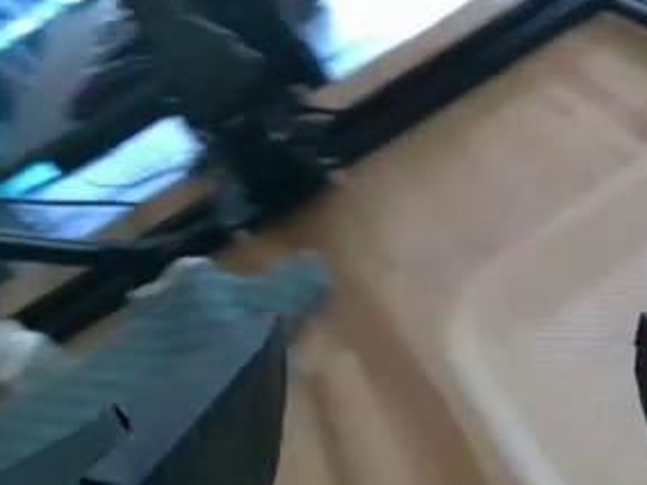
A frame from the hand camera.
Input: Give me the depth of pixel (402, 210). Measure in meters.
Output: I'd say 0.63 meters.
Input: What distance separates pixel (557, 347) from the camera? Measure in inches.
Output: The camera is 9 inches from pixel (557, 347).
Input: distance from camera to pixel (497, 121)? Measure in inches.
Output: That's 26 inches.
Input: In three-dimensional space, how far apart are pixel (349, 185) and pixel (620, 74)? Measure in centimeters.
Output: 26 centimeters or so.
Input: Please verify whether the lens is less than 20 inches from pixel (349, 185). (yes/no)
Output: no
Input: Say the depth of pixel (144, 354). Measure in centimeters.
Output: Approximately 57 centimeters.
